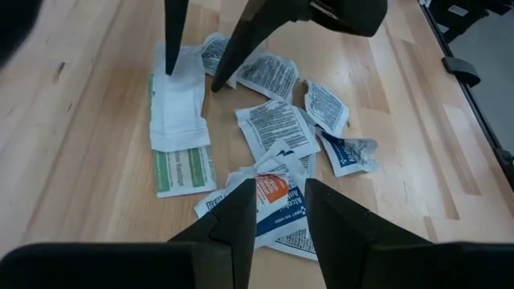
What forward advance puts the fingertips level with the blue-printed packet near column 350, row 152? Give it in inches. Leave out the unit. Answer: 3.6
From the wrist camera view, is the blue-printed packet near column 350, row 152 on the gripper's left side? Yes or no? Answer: no
